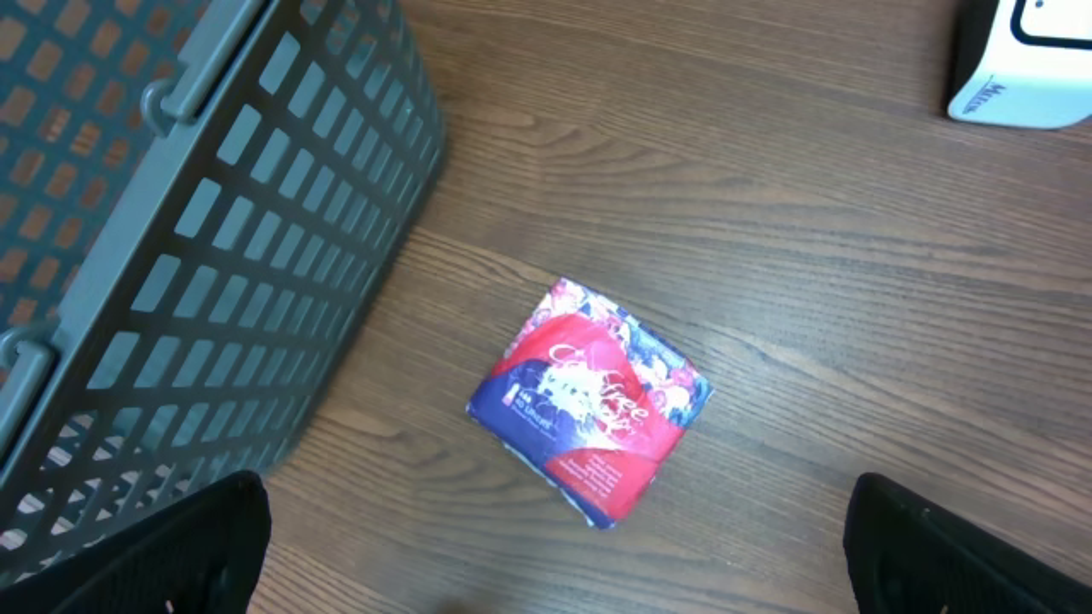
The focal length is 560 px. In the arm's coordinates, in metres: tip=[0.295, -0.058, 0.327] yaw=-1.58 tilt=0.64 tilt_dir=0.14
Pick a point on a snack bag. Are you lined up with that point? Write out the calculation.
Snack bag: pixel (589, 399)
Going straight down, the gripper lands at: (593, 431)
Gap right in the image ≈ -0.002 m
Gap up in the image ≈ 0.020 m
Image right, in the arm's axes = (cos(yaw), sin(yaw)) = (cos(-1.58), sin(-1.58)) = (-0.009, -1.000)
Image up, in the arm's axes = (-sin(yaw), cos(yaw)) = (1.000, -0.009)
Move = gap right * image right + gap up * image up = -0.002 * (-0.009, -1.000) + 0.020 * (1.000, -0.009) = (0.020, 0.002) m
Goal = tip + move = (0.295, -0.058) + (0.020, 0.002) = (0.315, -0.056) m
Distance to move = sqrt(0.020^2 + 0.002^2) = 0.02010 m
Lined up (within 0.02 m)? 0.02010 >= 0.02, so no
